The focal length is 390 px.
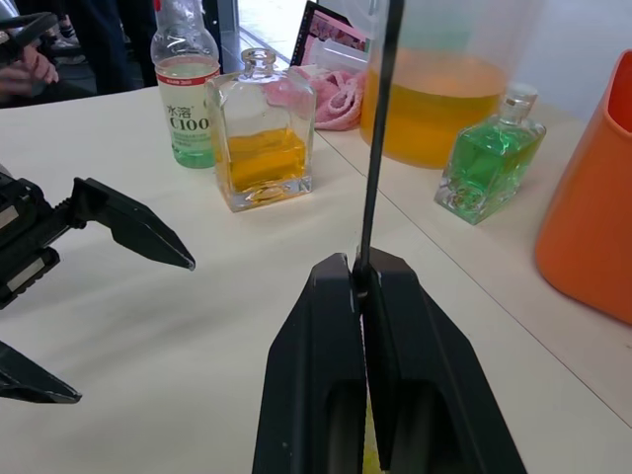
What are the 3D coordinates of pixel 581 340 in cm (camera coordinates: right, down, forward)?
(21.4, 8.6, 30.6)

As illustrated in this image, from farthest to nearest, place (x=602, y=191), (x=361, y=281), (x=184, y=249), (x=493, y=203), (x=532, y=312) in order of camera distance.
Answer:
(x=493, y=203) → (x=532, y=312) → (x=602, y=191) → (x=184, y=249) → (x=361, y=281)

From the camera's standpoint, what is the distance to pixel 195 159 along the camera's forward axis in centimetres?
43.3

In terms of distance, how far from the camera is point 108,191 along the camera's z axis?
7.73 inches

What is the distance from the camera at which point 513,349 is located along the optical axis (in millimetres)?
297

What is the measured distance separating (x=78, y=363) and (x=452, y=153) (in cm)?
37.0

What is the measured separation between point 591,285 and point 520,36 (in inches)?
10.53

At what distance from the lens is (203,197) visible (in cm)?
40.6

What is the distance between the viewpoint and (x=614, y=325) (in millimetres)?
319

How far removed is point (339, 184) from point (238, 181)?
122 millimetres

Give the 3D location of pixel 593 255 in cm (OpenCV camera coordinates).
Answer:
(21.6, 1.7, 29.5)

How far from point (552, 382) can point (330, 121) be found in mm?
379

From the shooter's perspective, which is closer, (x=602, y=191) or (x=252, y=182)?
(x=602, y=191)

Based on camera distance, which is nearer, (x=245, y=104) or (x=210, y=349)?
(x=210, y=349)

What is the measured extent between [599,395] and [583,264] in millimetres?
98

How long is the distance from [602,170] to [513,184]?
0.474 feet

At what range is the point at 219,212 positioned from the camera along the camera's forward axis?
0.389m

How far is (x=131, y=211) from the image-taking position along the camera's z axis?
0.637ft

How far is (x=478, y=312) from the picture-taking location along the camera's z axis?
1.050 feet

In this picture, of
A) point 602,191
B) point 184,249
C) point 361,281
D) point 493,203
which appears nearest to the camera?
point 361,281

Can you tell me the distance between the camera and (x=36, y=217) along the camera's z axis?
18.6cm

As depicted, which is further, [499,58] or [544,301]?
[499,58]

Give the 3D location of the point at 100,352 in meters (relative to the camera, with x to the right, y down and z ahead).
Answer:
(-0.150, 0.083, 0.268)
